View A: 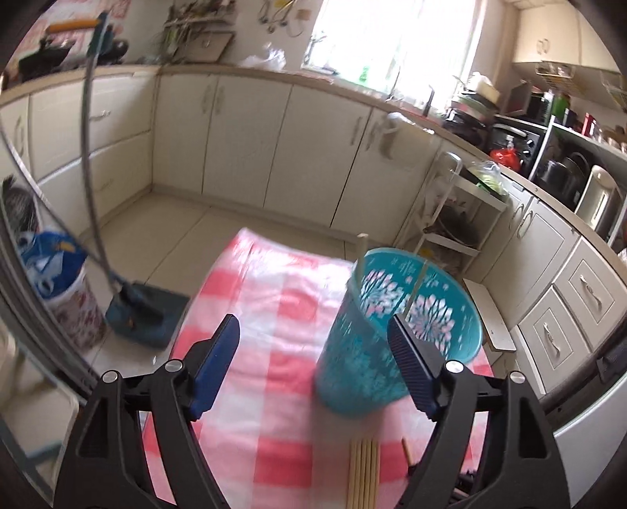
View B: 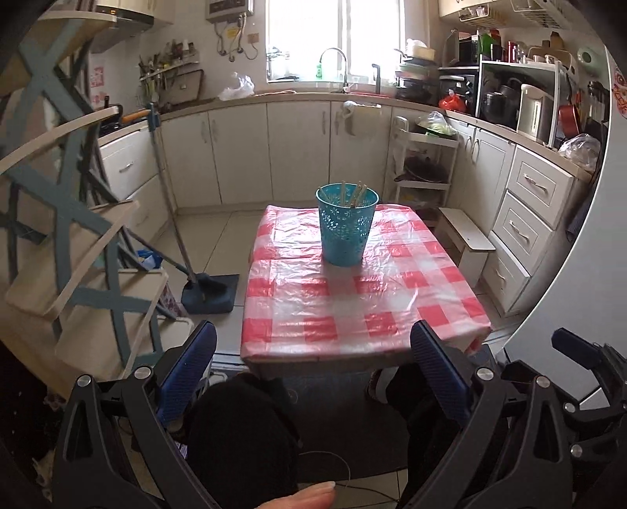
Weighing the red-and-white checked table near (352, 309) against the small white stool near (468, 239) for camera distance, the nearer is the red-and-white checked table.
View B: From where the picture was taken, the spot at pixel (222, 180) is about 59 in away.
